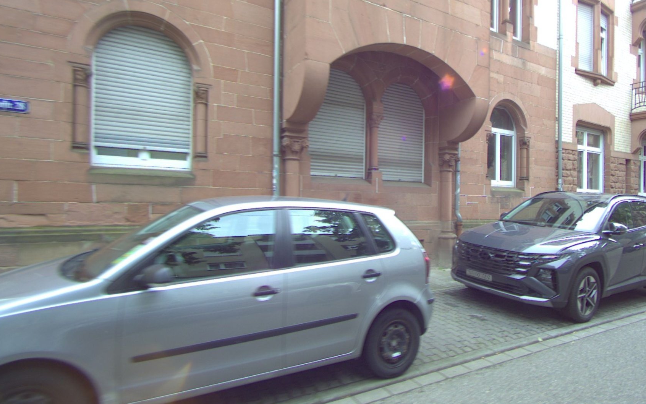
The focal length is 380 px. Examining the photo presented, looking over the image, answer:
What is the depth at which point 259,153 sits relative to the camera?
6249mm

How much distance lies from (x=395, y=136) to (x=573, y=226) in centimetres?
384

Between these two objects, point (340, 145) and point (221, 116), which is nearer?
point (221, 116)

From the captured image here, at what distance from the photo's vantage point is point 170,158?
5.90 m

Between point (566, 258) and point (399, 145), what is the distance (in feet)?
13.5

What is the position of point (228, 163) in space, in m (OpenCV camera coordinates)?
(-1.48, -0.58, 6.02)

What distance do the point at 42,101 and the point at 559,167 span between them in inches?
455

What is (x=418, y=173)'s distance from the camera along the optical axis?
8.17 metres

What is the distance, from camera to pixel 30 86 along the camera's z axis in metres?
4.84

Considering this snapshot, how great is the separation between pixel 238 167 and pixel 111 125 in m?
1.83

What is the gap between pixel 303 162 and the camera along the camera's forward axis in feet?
21.6

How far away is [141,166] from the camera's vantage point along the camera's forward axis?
218 inches

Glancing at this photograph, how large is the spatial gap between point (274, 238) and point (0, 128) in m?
4.20

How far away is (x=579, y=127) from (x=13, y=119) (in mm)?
13446

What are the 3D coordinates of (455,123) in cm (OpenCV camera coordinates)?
(272, -153, 753)

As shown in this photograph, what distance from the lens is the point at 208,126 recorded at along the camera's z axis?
5.83 metres

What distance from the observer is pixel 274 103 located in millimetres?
6260

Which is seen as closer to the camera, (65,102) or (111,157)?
(65,102)

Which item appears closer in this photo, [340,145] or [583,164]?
[340,145]

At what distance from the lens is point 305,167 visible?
260 inches

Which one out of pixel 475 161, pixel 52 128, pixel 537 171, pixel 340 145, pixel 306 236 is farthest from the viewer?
pixel 537 171

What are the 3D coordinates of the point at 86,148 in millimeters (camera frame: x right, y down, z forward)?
(-3250, -716, 5366)

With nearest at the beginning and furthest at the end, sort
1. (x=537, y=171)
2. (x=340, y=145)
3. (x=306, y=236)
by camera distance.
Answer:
1. (x=306, y=236)
2. (x=340, y=145)
3. (x=537, y=171)
